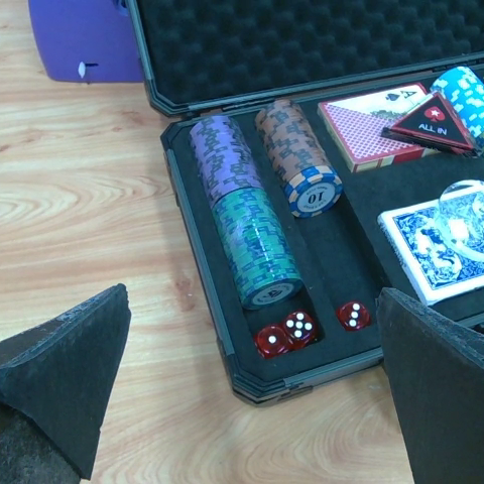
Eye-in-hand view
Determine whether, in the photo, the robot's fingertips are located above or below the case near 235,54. Below.
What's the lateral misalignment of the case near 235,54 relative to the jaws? Left by 1.7 cm.
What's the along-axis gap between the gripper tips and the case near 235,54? 25.7 cm.
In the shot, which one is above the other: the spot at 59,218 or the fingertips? The spot at 59,218.
